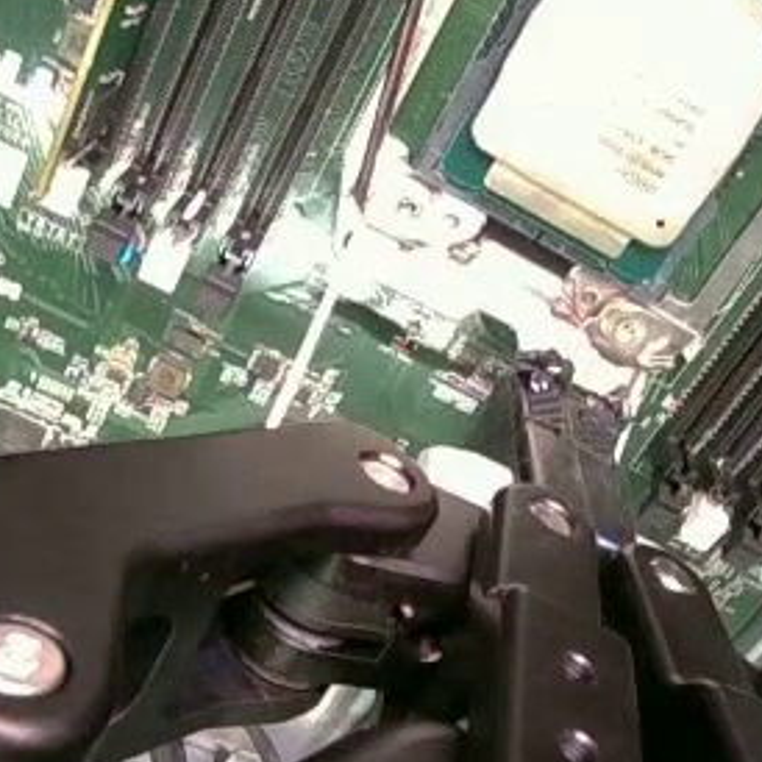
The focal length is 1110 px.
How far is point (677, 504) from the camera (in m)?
0.218
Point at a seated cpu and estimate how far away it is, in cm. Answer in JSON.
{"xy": [646, 87], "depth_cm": 18.4}
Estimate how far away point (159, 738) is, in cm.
10.4
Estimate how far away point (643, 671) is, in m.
0.114
